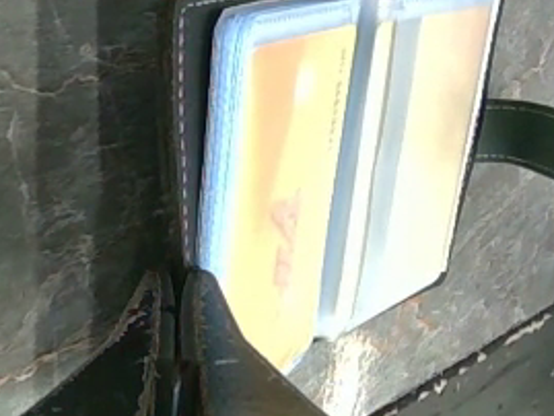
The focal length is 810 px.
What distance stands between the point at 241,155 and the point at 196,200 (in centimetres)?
1.4

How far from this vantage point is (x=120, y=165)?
16.3cm

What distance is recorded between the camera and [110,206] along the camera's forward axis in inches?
6.49

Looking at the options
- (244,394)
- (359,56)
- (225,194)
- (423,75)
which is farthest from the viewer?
(423,75)

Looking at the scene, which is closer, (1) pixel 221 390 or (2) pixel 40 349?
(1) pixel 221 390

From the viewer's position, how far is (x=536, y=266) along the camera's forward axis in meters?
0.36

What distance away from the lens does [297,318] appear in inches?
8.22

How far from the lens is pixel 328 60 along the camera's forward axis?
182mm

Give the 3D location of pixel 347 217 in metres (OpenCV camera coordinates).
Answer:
(0.017, 0.002, 0.210)

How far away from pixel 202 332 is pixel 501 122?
0.18 m

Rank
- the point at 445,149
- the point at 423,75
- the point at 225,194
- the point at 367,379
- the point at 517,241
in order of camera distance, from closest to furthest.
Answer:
the point at 225,194 < the point at 423,75 < the point at 445,149 < the point at 367,379 < the point at 517,241

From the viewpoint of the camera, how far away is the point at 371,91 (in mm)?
200

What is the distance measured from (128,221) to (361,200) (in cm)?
6.8

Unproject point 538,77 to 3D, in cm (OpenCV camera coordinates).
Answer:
(9.3, -4.7, 30.0)

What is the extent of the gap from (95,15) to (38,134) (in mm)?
25

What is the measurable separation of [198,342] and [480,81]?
6.39 inches

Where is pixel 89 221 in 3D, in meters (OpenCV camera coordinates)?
(-0.038, 0.003, 0.162)

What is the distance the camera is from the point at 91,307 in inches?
6.68

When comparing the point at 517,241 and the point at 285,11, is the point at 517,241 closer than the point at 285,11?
No

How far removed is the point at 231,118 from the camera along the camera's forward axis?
163 millimetres

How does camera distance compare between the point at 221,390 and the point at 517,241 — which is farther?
the point at 517,241

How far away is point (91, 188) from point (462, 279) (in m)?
0.18

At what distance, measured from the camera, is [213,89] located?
0.16 metres
